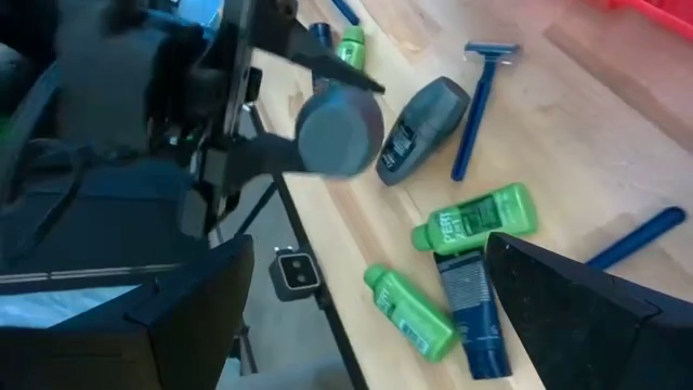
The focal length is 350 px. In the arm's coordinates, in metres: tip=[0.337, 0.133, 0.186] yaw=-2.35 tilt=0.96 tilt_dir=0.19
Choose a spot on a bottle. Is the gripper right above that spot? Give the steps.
Bottle: pixel (422, 323)
Going straight down, the gripper lands at: (582, 244)
Offset right in the image ≈ -0.109 m
Offset up in the image ≈ -0.066 m
Image right, in the arm's axes = (cos(yaw), sin(yaw)) = (cos(-2.35), sin(-2.35)) = (-0.703, -0.711)
Image up, in the arm's axes = (-sin(yaw), cos(yaw)) = (0.711, -0.703)
Move = offset right * image right + offset up * image up = -0.109 * (-0.703, -0.711) + (-0.066) * (0.711, -0.703) = (0.030, 0.124) m
New position = tip + move = (0.337, 0.133) + (0.030, 0.124) = (0.367, 0.257) m
Distance to move = sqrt(0.030^2 + 0.124^2) = 0.128 m
Lined up (within 0.02 m)? 0.128 >= 0.02, so no
